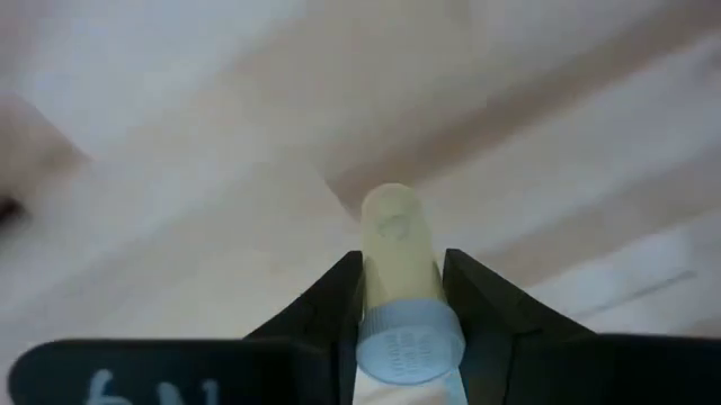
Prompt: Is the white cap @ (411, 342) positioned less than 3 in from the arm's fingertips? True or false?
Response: true

